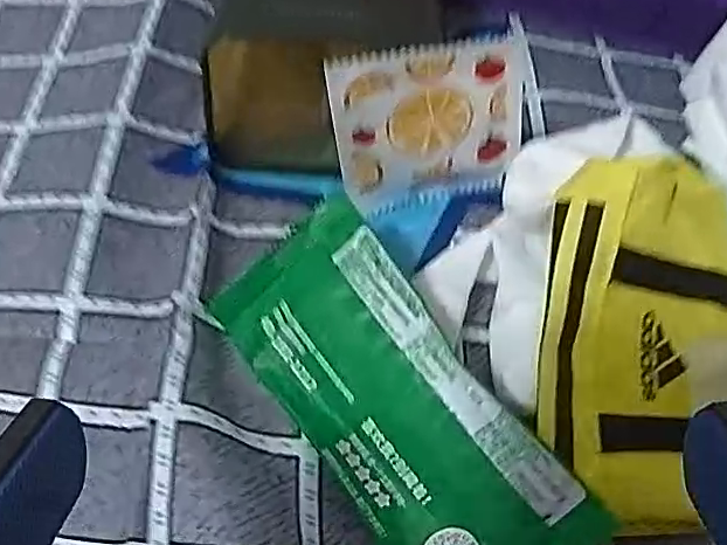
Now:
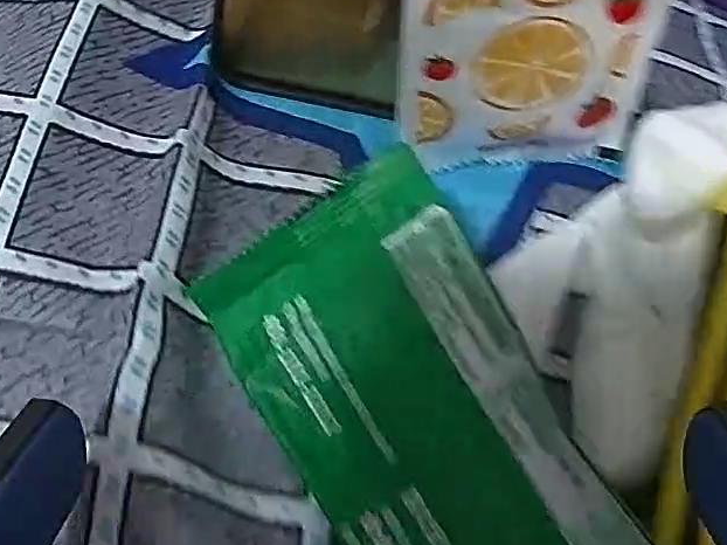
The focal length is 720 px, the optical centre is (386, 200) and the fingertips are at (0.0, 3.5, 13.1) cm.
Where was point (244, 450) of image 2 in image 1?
[255, 409]
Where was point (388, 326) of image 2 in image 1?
[341, 313]
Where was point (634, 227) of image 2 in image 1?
[519, 226]
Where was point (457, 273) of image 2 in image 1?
[381, 269]
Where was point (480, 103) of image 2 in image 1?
[399, 156]
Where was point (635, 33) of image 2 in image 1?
[504, 86]
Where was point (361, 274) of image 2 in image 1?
[320, 281]
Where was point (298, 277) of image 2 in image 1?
[281, 289]
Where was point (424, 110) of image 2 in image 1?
[360, 168]
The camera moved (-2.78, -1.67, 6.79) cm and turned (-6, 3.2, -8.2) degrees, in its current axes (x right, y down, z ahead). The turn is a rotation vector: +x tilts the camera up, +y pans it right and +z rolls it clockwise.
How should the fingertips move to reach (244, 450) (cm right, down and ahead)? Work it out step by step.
Same point in image 1: (255, 409)
Lens distortion: noticeable, but triangulation still works here
Without the rotation = (255, 409) rotated by (6, -3.2, 8.2) degrees = (194, 308)
Parallax in y = 308 − 450 = -142 px
Pixels from centre = 308 − 200 = 108 px
Depth = (focal length × move down − pixels from centre × move ahead) / parallax = (720 × (-1.67) − 108 × 6.79) / (-142) = (-1202.4 − 733.32) / (-142) = -1935.72 / (-142) = 13.6 cm
Right of the camera ≈ -2.8 cm
Down from the camera ≈ 5.0 cm
From the fingertips = (right, down, depth) − fingertips = (-2.8, 5.0, 13.6) − (0.0, 3.5, 13.1) = (-2.8, 1.5, 0.5) cm
Would closing now pinch that exact spot? maybe
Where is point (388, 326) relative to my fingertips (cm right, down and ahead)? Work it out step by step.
Same point in image 1: (341, 313)
Lens distortion: small
Without the rotation = (341, 313) rotated by (6, -3.2, 8.2) degrees = (291, 227)
Parallax in y = 227 − 326 = -99 px
Pixels from centre = 227 − 200 = 27 px
Depth = (focal length × move down − pixels from centre × move ahead) / parallax = (720 × (-1.67) − 27 × 6.79) / (-99) = (-1202.4 − 183.33) / (-99) = -1385.73 / (-99) = 14.0 cm
Right of the camera = (x − centre x) × depth / focal length = (388 − 386) × 14.0 / 720 = 0.0 cm
Down from the camera = (y − centre y) × depth / focal length = (326 − 200) × 14.0 / 720 = 2.5 cm
From the fingertips = (right, down, depth) − fingertips = (0.0, 2.5, 14.0) − (0.0, 3.5, 13.1) = (0.0, -1.0, 0.9) cm
Would closing now pinch that exact spot? maybe
